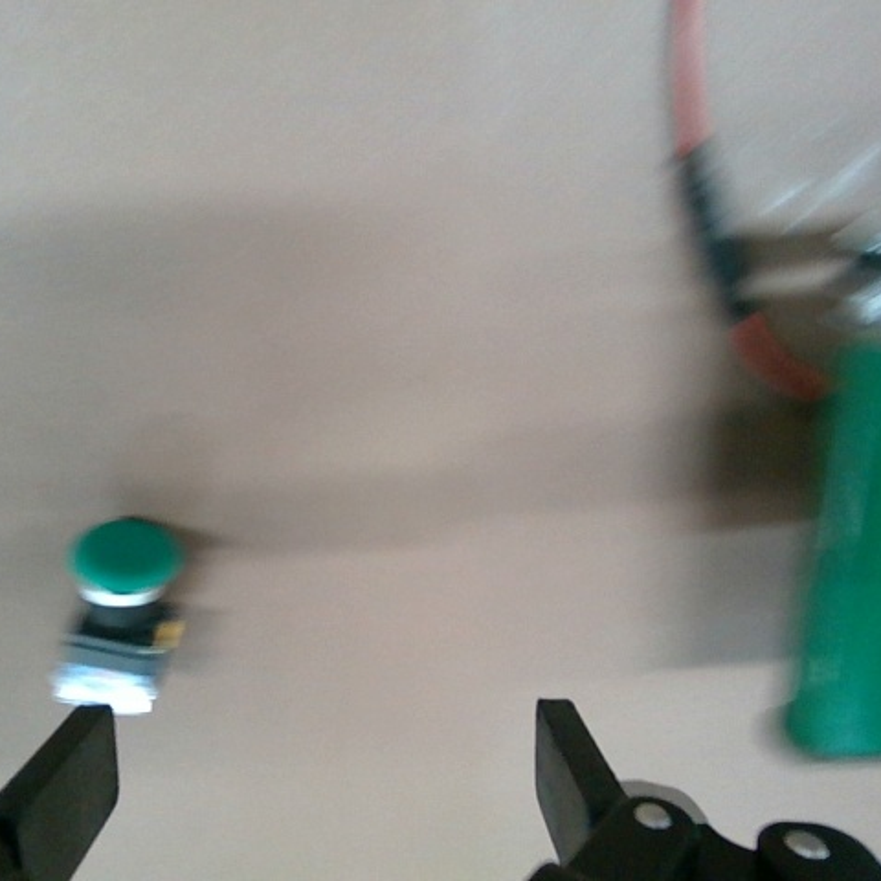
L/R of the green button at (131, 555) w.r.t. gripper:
Left.
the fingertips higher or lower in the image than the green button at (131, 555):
Lower.
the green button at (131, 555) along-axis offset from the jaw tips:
0.107 m.
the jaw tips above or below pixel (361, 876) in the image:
Above.
